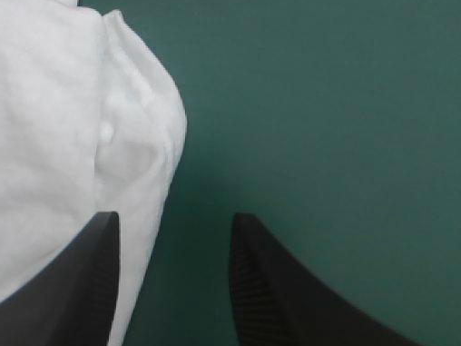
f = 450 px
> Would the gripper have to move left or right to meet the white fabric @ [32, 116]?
left
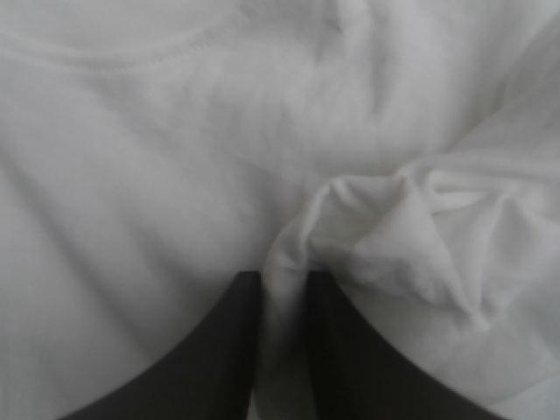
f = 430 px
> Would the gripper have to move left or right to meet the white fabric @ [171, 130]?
left
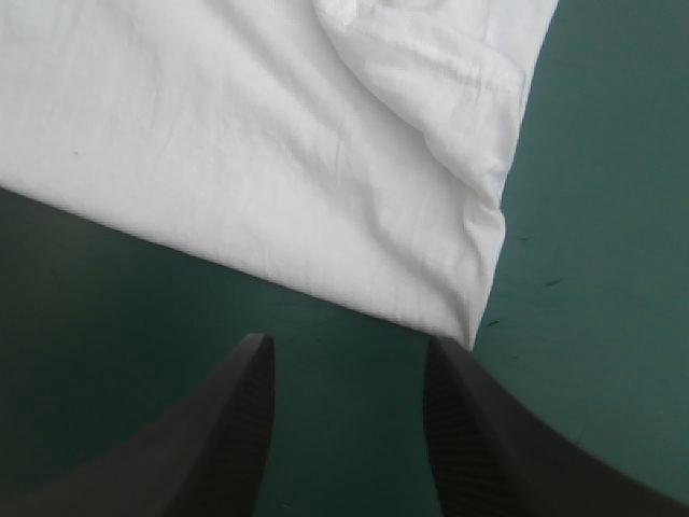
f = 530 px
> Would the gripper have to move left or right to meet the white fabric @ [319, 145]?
left
